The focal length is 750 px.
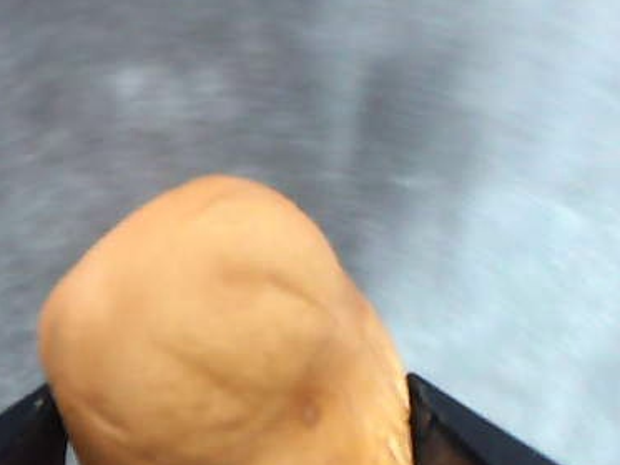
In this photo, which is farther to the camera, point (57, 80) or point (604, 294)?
point (604, 294)

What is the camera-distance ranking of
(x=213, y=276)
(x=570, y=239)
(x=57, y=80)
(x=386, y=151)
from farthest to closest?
(x=570, y=239) → (x=386, y=151) → (x=57, y=80) → (x=213, y=276)

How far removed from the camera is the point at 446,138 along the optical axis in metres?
0.190

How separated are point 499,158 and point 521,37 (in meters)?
0.030

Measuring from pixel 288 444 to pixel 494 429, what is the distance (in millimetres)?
29

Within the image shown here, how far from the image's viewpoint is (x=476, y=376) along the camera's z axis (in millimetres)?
201

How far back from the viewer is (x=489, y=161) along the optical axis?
0.645 ft

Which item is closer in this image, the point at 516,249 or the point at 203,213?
the point at 203,213

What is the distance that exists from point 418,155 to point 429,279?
3.1cm

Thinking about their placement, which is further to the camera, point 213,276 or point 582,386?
point 582,386

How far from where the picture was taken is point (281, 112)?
0.565 feet

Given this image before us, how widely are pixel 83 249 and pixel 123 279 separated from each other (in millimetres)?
56

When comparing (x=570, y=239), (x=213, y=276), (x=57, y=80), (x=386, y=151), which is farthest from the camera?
(x=570, y=239)

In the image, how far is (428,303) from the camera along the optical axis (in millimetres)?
193

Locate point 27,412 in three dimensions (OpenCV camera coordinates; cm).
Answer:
(-4.2, 2.7, 11.0)

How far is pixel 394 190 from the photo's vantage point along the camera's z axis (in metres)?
0.186

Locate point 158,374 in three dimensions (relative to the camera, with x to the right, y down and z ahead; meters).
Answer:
(-0.021, 0.019, 0.101)

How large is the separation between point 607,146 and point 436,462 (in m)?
0.128

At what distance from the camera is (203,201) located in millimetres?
114

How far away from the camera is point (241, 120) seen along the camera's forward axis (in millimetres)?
169

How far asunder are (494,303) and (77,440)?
0.409 feet

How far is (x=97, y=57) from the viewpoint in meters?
0.154

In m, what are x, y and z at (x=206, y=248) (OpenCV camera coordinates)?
(-0.015, 0.002, 0.107)
